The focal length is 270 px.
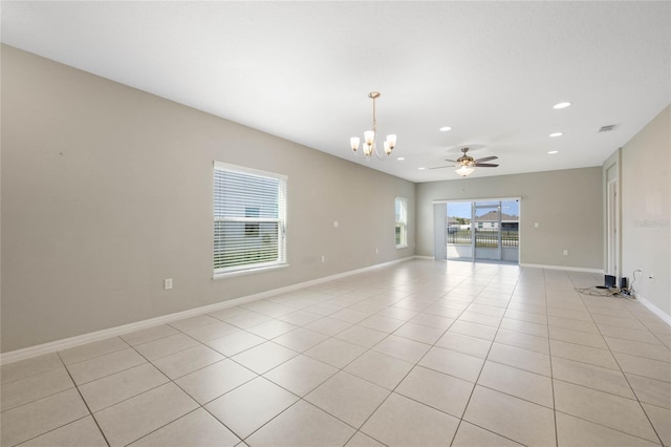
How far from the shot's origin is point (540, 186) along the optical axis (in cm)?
762

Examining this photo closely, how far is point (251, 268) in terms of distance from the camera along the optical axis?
172 inches

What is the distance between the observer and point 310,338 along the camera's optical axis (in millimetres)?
2928

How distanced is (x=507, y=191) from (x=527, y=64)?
21.1 feet

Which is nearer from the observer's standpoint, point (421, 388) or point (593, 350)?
point (421, 388)

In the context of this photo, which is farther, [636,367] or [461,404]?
[636,367]

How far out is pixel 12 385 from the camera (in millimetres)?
2059

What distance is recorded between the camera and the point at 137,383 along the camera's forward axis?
6.90ft

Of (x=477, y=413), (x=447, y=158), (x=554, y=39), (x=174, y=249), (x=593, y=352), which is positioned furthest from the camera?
(x=447, y=158)

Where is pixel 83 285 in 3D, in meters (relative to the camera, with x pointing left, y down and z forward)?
(2.53, 0.63, 2.76)

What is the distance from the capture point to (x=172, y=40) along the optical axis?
2.28 metres

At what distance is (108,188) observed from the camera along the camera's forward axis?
2.92 m

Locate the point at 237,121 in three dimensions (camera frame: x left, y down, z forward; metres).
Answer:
(1.46, -1.52, 4.08)

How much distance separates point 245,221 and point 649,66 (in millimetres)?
4886

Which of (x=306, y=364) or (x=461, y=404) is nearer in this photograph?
(x=461, y=404)

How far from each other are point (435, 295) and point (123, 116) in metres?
5.01

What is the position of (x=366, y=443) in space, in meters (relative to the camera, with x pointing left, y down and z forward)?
(-0.17, 1.22, 1.53)

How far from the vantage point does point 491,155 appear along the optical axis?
590 cm

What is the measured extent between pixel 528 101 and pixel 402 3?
234 centimetres

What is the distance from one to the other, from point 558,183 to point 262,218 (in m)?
7.82

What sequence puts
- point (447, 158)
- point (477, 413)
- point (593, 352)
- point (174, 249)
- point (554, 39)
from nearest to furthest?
point (477, 413)
point (554, 39)
point (593, 352)
point (174, 249)
point (447, 158)

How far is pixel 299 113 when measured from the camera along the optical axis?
3771 mm

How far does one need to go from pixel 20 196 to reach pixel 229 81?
216 cm
